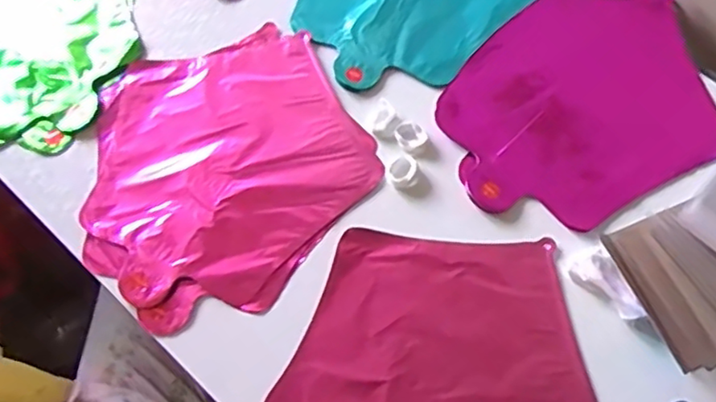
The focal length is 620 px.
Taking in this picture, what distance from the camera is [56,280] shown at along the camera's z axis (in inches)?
41.07

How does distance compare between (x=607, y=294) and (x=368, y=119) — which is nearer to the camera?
(x=607, y=294)

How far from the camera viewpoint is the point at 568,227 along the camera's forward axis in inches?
19.82

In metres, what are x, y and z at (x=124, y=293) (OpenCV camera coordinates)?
(-0.184, 0.073, 0.490)

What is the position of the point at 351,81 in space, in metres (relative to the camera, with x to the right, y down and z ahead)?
(-0.006, -0.108, 0.560)

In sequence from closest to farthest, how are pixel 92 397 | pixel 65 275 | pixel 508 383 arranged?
pixel 508 383
pixel 92 397
pixel 65 275

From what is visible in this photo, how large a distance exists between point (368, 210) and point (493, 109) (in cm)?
14.3

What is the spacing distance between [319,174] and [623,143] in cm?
26.1

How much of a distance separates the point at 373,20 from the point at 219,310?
30.0 cm

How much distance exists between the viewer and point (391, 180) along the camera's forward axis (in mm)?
520

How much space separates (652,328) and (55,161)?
50.9 cm

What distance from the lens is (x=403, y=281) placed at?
1.615 feet

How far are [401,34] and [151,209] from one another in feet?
0.897

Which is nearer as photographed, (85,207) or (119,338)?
(85,207)

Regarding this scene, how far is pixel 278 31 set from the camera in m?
0.586

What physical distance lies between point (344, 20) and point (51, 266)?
0.734m

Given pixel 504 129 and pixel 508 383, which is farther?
pixel 504 129

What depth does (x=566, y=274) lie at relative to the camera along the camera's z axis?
0.487 m

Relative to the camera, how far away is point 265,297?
0.492 m

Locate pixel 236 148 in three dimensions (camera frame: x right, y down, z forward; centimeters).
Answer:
(-10.5, -4.6, 53.7)

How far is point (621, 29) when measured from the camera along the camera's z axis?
57.8 cm

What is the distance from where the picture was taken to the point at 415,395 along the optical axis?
18.12 inches

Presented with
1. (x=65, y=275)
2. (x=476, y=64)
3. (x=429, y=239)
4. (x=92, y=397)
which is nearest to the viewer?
(x=429, y=239)
